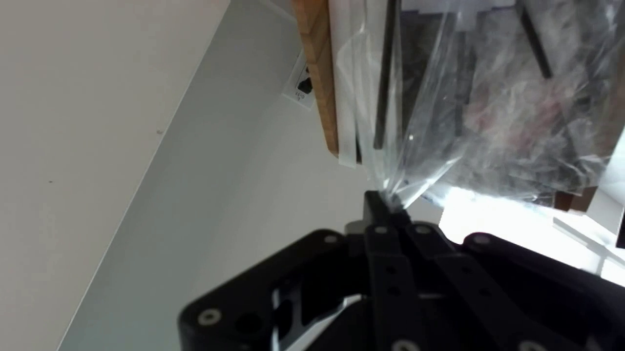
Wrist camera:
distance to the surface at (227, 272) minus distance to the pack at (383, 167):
542 millimetres
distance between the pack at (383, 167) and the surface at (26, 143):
181 millimetres
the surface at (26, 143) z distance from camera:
185 millimetres
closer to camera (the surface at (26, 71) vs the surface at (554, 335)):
the surface at (554, 335)
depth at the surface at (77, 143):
192 millimetres
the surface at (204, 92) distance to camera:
694 millimetres
